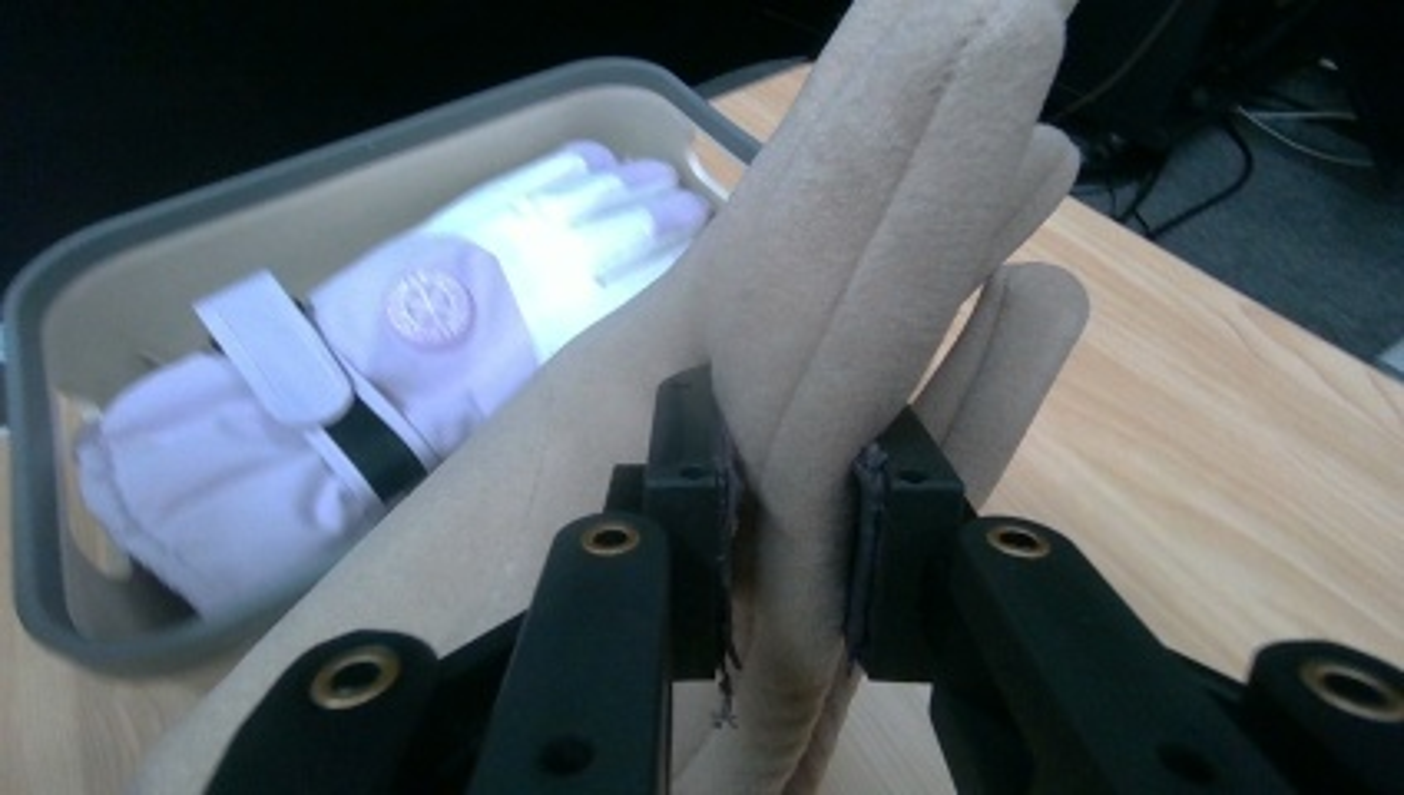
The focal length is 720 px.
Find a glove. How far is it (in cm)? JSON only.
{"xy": [236, 488], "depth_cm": 21.0}
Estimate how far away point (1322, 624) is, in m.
0.248
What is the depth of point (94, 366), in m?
0.266
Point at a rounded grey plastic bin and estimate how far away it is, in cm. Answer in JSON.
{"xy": [100, 319], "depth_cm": 27.3}
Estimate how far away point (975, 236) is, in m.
0.074
